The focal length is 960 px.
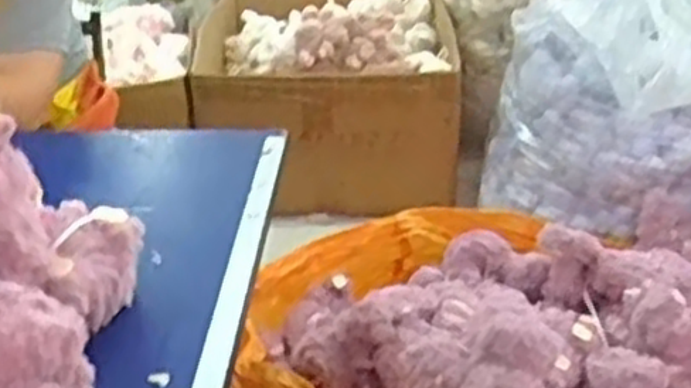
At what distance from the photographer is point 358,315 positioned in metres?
1.253

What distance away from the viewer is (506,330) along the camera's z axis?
110.9 centimetres

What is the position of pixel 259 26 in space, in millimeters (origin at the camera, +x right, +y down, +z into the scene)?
(-176, -344, 1965)

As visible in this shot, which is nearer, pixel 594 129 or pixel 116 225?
pixel 116 225

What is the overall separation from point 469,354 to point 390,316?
138 mm

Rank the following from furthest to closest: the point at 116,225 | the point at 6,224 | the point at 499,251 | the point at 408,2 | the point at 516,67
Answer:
1. the point at 408,2
2. the point at 516,67
3. the point at 499,251
4. the point at 116,225
5. the point at 6,224

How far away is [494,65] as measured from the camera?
1868mm

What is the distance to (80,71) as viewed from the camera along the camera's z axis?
4.016 ft

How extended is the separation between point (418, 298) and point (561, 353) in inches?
9.27

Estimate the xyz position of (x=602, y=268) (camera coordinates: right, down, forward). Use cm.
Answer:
(33.1, 9.6, 125.7)

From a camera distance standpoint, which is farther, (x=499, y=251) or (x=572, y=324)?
(x=499, y=251)

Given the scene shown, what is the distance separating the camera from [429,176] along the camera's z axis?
5.748 feet

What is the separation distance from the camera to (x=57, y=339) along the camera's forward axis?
53.9cm

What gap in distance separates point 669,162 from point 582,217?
0.158 m

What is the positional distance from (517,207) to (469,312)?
1.260 feet

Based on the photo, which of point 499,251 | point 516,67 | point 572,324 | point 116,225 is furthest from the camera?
point 516,67

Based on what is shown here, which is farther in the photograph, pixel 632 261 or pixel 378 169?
pixel 378 169

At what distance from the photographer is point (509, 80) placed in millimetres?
1623

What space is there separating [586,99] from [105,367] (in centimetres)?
103.0

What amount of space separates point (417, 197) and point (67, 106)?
763 mm

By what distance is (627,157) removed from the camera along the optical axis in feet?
4.836

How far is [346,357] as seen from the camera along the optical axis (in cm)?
127.3

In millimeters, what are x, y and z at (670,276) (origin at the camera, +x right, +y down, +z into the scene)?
(415, 106, 1250)
